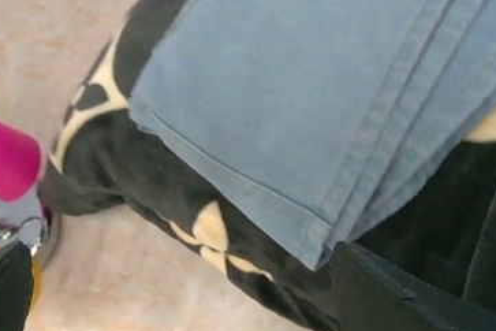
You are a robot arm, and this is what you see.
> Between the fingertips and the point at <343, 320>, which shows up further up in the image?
The fingertips.
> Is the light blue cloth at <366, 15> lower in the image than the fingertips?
No.
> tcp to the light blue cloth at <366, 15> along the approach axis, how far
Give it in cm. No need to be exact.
Approx. 20 centimetres.
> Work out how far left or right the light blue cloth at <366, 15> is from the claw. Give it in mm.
Right: 106 millimetres.
